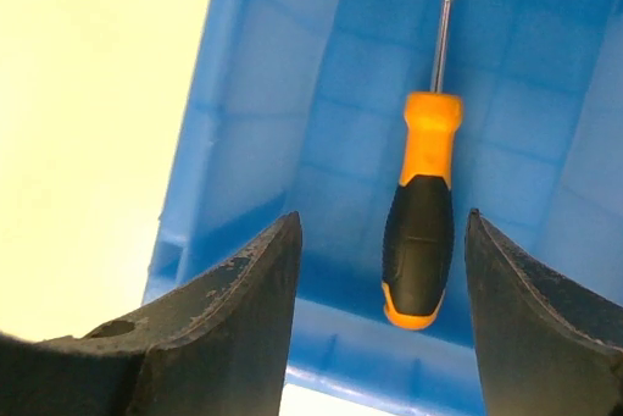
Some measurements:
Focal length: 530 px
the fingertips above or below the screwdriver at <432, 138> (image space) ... below
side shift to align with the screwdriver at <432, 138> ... 2 cm to the right
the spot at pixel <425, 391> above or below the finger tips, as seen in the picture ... below
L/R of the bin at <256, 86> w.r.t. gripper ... left
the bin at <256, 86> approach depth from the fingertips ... 5 cm
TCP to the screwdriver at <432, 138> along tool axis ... 7 cm
